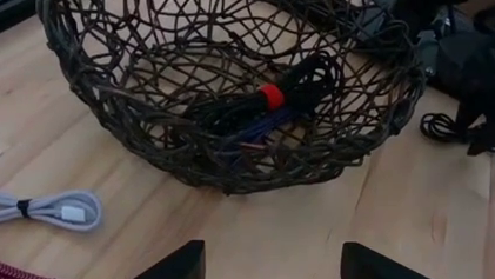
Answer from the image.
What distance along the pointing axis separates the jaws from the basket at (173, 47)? 14.3 inches along the approach axis.
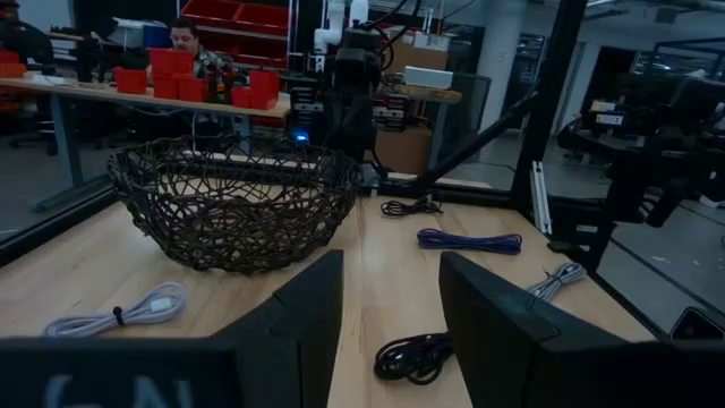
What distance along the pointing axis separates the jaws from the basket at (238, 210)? 9.4 inches along the approach axis.
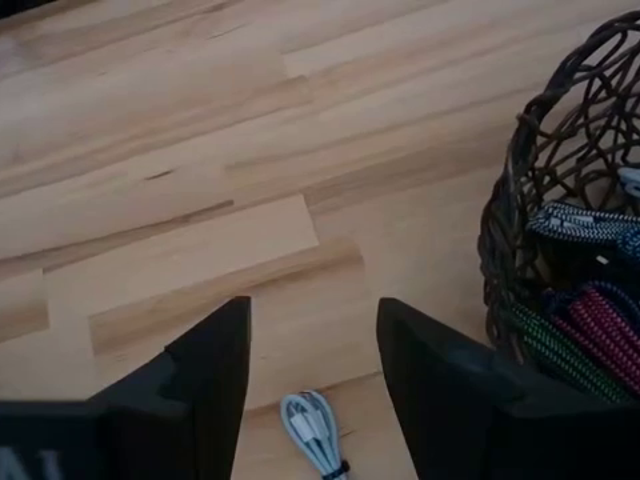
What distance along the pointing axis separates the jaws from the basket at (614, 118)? 8.7 inches along the approach axis.
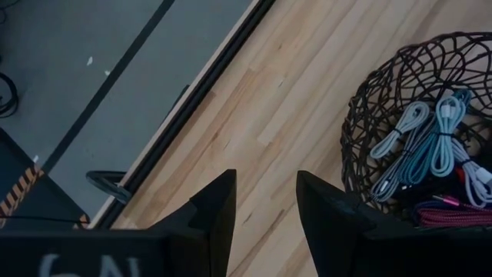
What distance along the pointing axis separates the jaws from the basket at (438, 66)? 12.7 inches along the approach axis.
